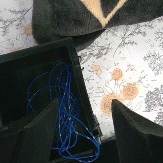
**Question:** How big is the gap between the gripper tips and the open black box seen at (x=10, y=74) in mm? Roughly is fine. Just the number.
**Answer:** 147

